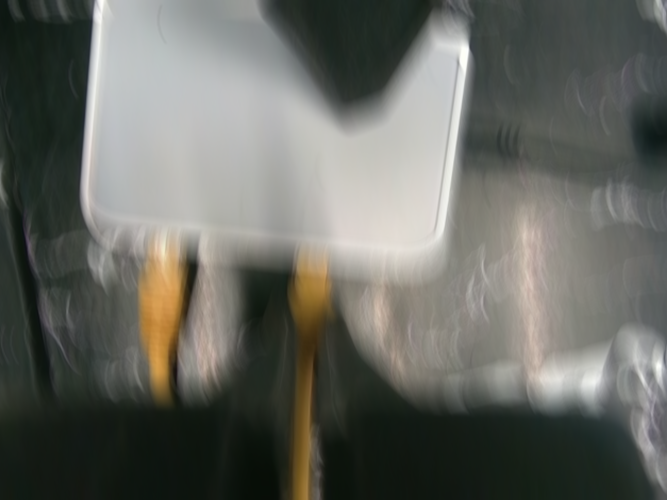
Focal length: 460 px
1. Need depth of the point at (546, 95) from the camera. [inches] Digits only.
6.2
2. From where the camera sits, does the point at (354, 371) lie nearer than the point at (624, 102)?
yep
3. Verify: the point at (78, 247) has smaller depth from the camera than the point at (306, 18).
nope
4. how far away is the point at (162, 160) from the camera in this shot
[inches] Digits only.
4.9
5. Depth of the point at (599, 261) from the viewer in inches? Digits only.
6.5
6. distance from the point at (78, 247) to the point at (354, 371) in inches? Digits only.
4.2
